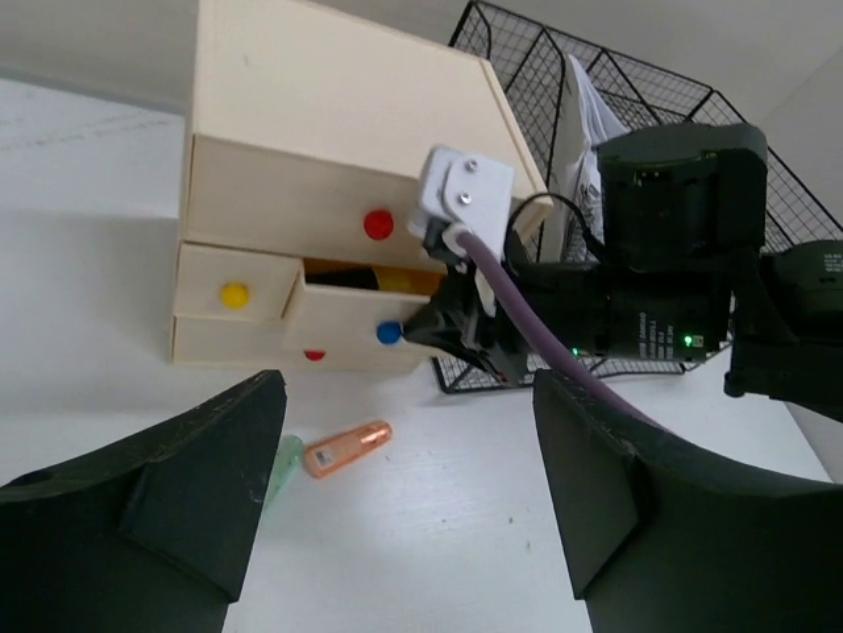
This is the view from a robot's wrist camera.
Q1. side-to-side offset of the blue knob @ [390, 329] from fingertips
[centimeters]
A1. Estimate: 2.0 cm to the left.

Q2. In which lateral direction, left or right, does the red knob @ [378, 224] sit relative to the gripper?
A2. It's left for the red knob @ [378, 224].

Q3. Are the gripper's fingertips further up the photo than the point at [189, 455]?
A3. Yes.

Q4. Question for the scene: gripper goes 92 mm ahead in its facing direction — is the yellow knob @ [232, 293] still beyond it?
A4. yes

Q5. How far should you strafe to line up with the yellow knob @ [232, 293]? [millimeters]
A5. Probably 123 mm to the left.

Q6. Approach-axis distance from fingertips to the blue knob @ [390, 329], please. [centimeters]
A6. Close to 16.2 cm.

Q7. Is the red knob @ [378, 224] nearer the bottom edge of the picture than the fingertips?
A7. No.

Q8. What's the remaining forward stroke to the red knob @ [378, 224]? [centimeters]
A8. 17.0 cm more.

